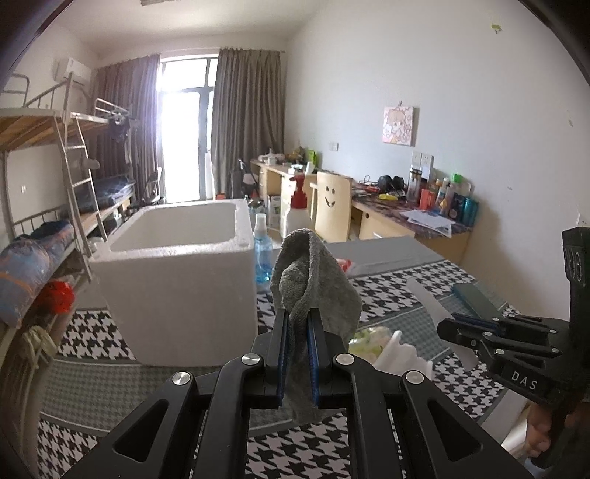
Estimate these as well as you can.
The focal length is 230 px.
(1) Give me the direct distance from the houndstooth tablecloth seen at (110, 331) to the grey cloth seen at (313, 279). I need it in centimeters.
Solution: Close to 35.5 centimeters.
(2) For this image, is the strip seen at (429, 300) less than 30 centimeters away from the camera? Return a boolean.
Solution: true
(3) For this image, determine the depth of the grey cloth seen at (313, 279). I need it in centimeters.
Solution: About 11.8 centimeters from the camera.
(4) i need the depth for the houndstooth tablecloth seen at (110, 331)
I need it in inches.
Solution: Looks like 10.2 inches.
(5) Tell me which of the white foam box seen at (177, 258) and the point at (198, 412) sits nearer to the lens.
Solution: The point at (198, 412) is nearer.
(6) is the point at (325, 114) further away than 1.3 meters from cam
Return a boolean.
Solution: true
